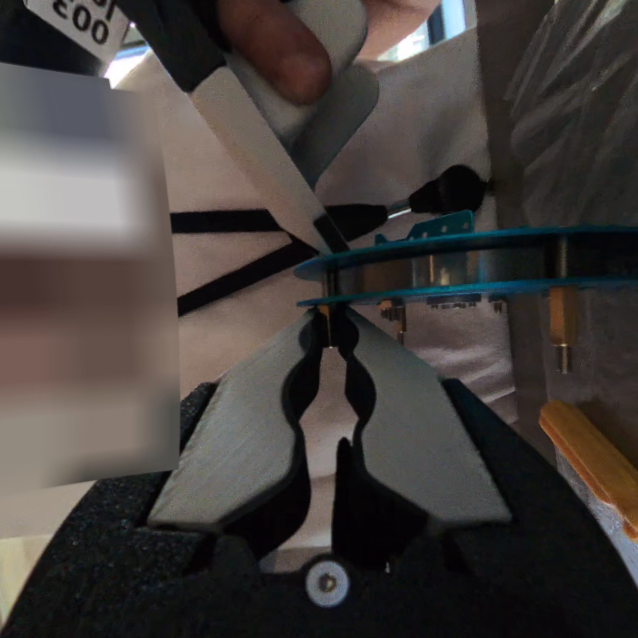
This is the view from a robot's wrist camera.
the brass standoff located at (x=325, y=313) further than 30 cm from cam nope
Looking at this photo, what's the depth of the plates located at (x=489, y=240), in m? around 0.09 m
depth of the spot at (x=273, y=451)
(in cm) around 7 cm
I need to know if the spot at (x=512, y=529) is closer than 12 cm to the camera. yep
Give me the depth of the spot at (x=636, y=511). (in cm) around 12 cm
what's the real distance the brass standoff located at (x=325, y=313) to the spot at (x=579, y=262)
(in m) around 0.08 m
